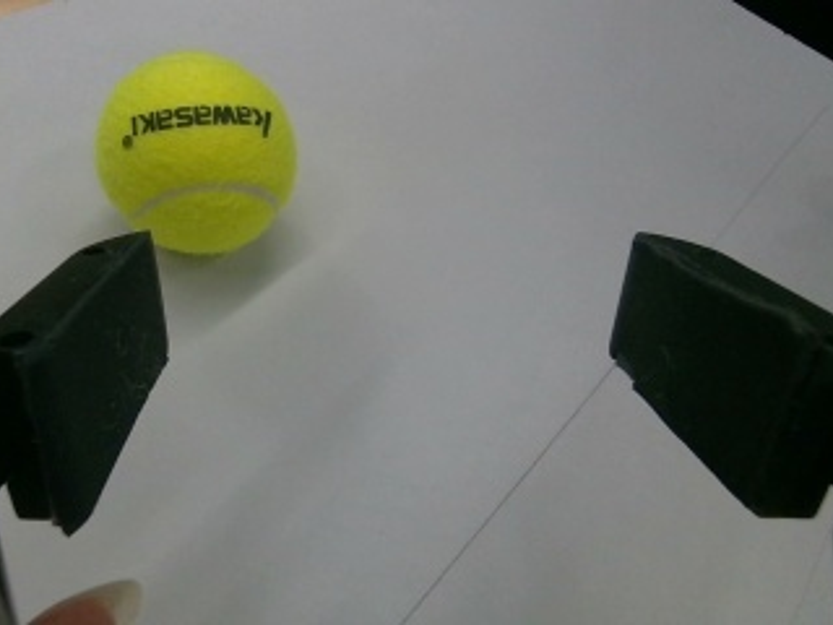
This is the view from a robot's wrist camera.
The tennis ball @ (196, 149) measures 62 mm across.
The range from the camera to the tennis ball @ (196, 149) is 165 mm.
